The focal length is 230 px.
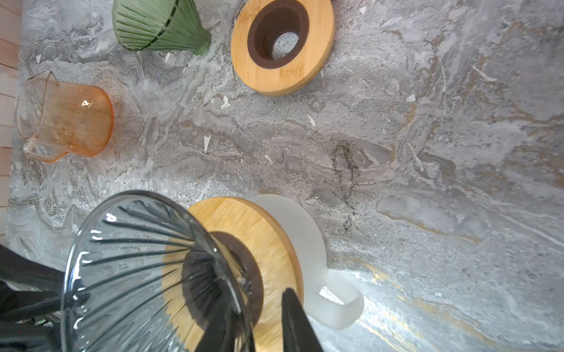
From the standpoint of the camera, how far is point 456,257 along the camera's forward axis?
0.18 metres

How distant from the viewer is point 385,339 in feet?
0.65

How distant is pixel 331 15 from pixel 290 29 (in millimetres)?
49

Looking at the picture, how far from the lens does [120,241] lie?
4.45 inches

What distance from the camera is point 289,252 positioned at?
127mm

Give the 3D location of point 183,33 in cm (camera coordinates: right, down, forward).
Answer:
(-9.7, -13.1, 21.5)

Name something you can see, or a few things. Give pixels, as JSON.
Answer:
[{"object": "white mug", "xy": [300, 247]}, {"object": "amber glass jug", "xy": [64, 121]}]

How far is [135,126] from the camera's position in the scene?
311 mm

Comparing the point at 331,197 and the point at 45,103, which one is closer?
the point at 331,197

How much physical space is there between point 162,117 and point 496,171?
1.106ft

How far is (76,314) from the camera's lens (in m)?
0.11

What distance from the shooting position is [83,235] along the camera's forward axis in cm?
10.5

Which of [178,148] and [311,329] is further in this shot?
[178,148]

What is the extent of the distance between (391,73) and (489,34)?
0.207 ft

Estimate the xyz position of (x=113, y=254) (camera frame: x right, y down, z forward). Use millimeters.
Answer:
(-89, 39, 114)

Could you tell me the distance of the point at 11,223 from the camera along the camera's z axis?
1.464 ft

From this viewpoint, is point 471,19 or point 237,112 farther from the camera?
point 237,112

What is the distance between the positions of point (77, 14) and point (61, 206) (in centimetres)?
32.8
